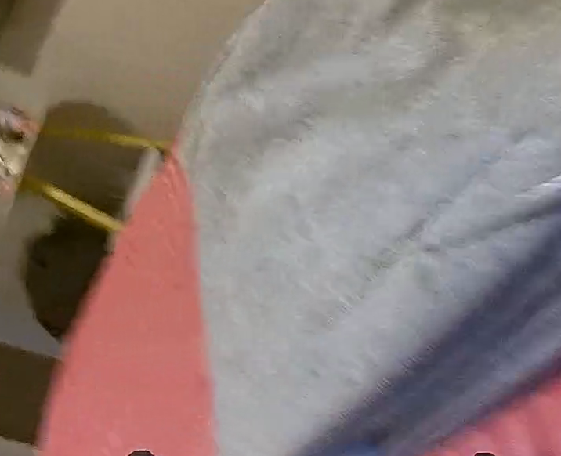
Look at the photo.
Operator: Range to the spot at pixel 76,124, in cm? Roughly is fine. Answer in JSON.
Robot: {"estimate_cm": 202}
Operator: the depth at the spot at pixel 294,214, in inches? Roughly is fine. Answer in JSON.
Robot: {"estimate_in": 9}
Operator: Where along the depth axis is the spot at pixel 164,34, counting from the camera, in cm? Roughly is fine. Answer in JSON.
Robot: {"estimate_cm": 186}
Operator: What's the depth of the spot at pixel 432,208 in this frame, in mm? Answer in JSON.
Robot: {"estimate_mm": 160}
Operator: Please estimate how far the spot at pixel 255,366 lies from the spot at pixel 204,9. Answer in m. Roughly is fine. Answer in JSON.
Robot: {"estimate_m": 1.79}
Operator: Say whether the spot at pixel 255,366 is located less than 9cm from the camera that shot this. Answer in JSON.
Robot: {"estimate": false}
